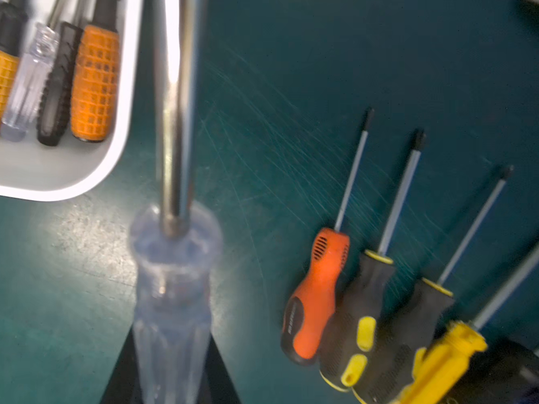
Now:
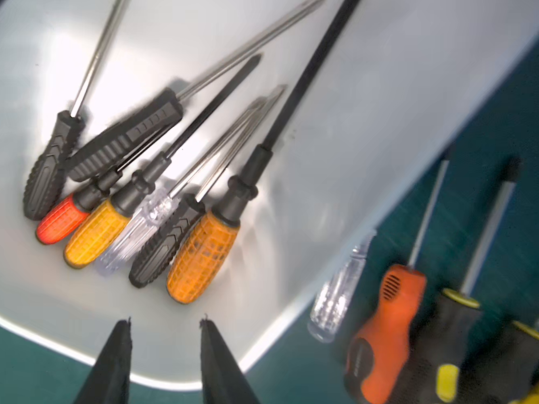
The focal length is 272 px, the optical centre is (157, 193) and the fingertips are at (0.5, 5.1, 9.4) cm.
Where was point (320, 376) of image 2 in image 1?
[263, 340]
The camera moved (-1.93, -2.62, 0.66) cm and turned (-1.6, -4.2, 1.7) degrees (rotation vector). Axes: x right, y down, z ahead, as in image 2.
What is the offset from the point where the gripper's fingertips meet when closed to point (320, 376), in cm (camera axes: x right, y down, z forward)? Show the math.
In image 1: (263, 340)
Lens distortion: small
Corrected for the turn = (263, 340) rotated by (1.6, 4.2, -1.7) degrees = (289, 331)
Parallax in y = 331 − 376 = -45 px
Pixels from centre = 331 − 193 = 138 px
Depth = (focal length × move down − pixels from centre × move ahead) ÷ parallax = (272 × (-2.62) − 138 × 0.66) ÷ (-45) = (-712.64 − 91.08) ÷ (-45) = -803.72 ÷ (-45) = 17.9 cm
Right of the camera ≈ 10.7 cm
Down from the camera ≈ 11.3 cm
From the fingertips = (right, down, depth) − fingertips = (10.7, 11.3, 17.9) − (0.5, 5.1, 9.4) = (10.2, 6.2, 8.5) cm
Between the fingers? no
